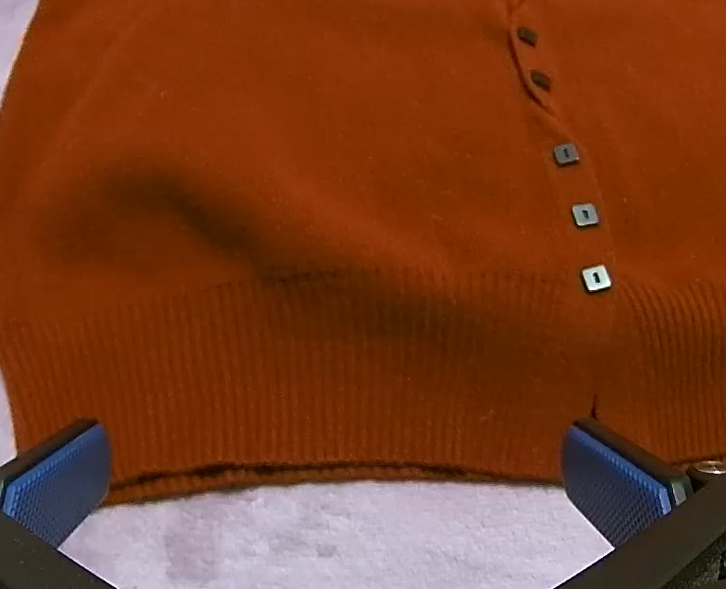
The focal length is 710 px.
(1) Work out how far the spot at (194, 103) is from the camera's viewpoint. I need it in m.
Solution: Approximately 0.276 metres.
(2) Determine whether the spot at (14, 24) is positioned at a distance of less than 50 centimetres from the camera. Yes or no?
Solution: Yes.
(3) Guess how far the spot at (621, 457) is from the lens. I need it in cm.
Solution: Maybe 11.2 centimetres.
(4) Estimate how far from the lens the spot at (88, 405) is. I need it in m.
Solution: The depth is 0.233 metres.
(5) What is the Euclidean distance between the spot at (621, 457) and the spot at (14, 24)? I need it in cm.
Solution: Roughly 36.1 centimetres.
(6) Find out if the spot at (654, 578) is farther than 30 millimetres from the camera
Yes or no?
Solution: Yes.
